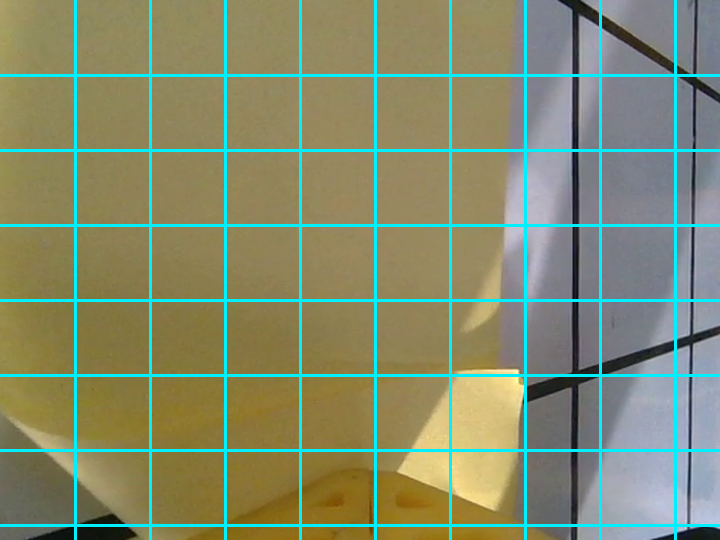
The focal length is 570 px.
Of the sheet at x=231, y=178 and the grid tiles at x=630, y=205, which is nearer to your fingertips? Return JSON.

{"result": "sheet"}

